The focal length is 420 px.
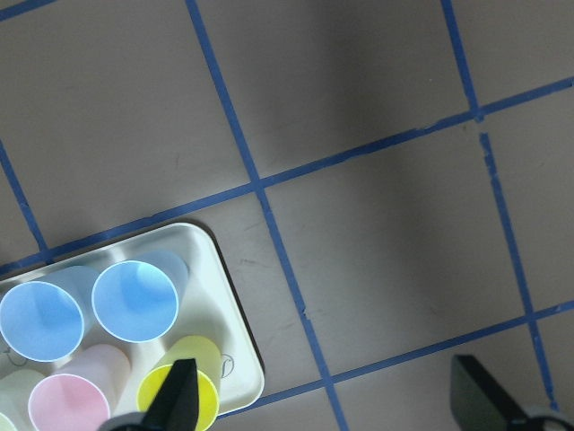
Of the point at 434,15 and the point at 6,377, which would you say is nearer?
the point at 434,15

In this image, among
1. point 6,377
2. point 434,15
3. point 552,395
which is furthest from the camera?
point 552,395

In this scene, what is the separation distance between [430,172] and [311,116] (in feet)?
0.457

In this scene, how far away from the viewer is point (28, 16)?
0.408 m

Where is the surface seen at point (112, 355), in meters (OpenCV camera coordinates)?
(-0.189, 0.147, 0.444)

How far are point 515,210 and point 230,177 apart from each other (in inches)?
12.07

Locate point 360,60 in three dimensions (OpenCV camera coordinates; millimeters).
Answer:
(72, -158, 419)

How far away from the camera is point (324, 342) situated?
18.49 inches

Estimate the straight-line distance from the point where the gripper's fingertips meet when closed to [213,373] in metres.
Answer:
0.277

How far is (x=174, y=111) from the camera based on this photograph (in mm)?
425

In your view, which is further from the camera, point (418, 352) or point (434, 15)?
point (418, 352)

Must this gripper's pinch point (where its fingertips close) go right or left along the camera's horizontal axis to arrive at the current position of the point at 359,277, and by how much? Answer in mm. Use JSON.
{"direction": "right", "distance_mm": 64}

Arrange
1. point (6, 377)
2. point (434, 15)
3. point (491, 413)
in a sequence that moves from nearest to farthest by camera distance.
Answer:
point (491, 413) → point (434, 15) → point (6, 377)

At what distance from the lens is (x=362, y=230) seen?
1.472 ft

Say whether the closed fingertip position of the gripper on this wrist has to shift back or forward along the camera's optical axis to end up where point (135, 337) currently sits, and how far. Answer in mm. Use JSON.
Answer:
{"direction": "forward", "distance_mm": 220}

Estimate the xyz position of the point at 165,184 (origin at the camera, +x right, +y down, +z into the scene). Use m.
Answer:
(-0.130, -0.034, 0.438)

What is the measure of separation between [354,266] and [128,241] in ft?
0.797

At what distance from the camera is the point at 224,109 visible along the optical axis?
16.75 inches

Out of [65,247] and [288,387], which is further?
[288,387]

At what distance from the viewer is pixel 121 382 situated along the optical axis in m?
0.431

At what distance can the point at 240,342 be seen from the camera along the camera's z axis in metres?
0.464

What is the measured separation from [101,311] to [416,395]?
35.6 cm

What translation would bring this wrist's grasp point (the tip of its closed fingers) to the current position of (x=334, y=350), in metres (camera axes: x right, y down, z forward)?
(0.038, 0.094, 0.311)

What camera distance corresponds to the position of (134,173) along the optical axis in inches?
17.14

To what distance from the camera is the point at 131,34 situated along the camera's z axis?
412 millimetres

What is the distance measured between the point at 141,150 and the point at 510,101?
385 millimetres

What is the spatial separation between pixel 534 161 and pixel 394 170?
14.9 centimetres
